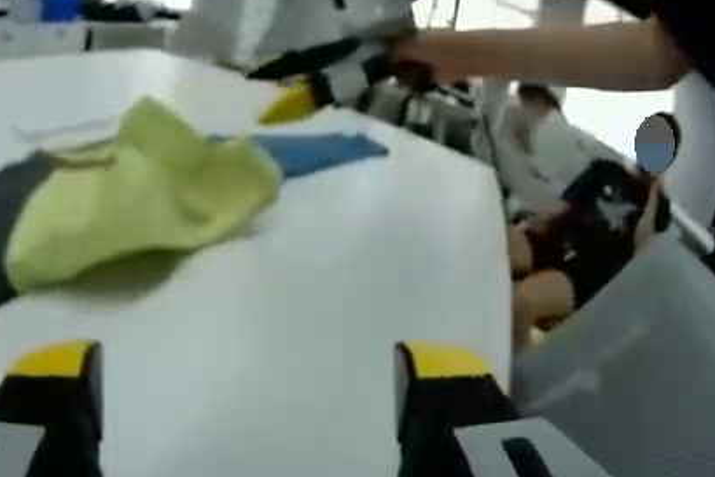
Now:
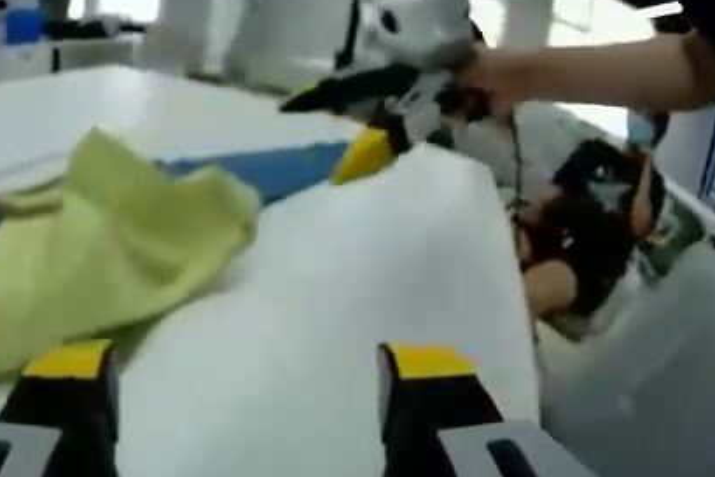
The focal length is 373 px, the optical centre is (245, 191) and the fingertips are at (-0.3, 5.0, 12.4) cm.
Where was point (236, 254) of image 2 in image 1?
[259, 211]
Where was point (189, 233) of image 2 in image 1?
[222, 189]
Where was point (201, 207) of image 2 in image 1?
[235, 169]
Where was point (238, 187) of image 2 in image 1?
[266, 158]
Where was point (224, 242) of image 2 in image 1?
[250, 200]
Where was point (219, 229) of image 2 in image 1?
[247, 189]
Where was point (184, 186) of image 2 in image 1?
[221, 151]
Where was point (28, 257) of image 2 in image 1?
[81, 198]
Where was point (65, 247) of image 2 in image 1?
[116, 190]
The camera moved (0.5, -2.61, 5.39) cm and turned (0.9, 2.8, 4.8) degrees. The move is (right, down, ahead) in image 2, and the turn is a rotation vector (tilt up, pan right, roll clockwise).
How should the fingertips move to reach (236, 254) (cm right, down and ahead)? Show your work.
Same point in image 1: (259, 211)
Lens distortion: small
With the camera's turn undone = (259, 211) rotated by (-0.9, -2.8, -4.8) degrees = (243, 216)
Parallax in y = 216 − 254 = -38 px
Pixels from centre = 216 − 191 = 25 px
Depth = (focal length × move down − pixels from centre × move ahead) / parallax = (373 × (-2.61) − 25 × 5.39) / (-38) = (-973.53 − 134.75) / (-38) = -1108.28 / (-38) = 29.2 cm
Right of the camera = (x − centre x) × depth / focal length = (236 − 245) × 29.2 / 373 = -0.7 cm
Down from the camera = (y − centre y) × depth / focal length = (254 − 191) × 29.2 / 373 = 4.9 cm
From the fingertips = (right, down, depth) − fingertips = (-0.7, 4.9, 29.2) − (-0.3, 5.0, 12.4) = (-0.4, -0.1, 16.8) cm
Between the fingers? no
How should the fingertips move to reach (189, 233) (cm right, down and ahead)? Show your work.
Same point in image 1: (222, 189)
Lens distortion: small
With the camera's turn undone = (222, 189) rotated by (-0.9, -2.8, -4.8) degrees = (204, 198)
Parallax in y = 198 − 233 = -35 px
Pixels from centre = 198 − 191 = 7 px
Depth = (focal length × move down − pixels from centre × move ahead) / parallax = (373 × (-2.61) − 7 × 5.39) / (-35) = (-973.53 − 37.73) / (-35) = -1011.26 / (-35) = 28.9 cm
Right of the camera = (x − centre x) × depth / focal length = (189 − 245) × 28.9 / 373 = -4.3 cm
Down from the camera = (y − centre y) × depth / focal length = (233 − 191) × 28.9 / 373 = 3.3 cm
From the fingertips = (right, down, depth) − fingertips = (-4.3, 3.3, 28.9) − (-0.3, 5.0, 12.4) = (-4.0, -1.7, 16.5) cm
Between the fingers? no
